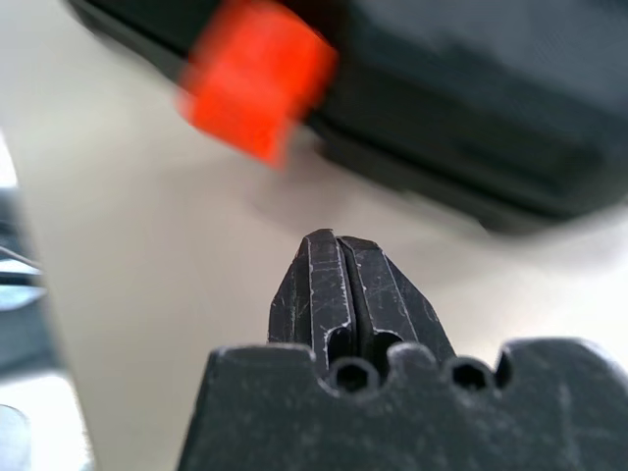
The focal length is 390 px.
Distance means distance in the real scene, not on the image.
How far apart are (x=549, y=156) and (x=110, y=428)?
0.155 meters

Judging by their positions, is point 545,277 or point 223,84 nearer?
point 223,84

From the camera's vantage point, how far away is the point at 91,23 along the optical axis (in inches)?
6.27

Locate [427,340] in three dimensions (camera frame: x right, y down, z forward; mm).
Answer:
(19, 17, 62)

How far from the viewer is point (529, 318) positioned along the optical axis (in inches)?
5.72

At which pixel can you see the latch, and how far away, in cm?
(257, 87), 10.4 cm

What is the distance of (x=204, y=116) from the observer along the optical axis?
106 millimetres

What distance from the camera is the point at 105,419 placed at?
12.2 centimetres

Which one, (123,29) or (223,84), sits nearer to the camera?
(223,84)

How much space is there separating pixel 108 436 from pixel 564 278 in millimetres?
172

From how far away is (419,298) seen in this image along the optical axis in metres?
0.072

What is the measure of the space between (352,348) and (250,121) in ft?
0.219

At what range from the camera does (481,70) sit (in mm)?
104

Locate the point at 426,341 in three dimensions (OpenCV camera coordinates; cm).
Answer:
(1.8, 1.7, 6.2)

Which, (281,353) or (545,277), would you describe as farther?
(545,277)

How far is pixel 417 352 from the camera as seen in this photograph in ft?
0.179

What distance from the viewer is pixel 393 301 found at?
68 mm
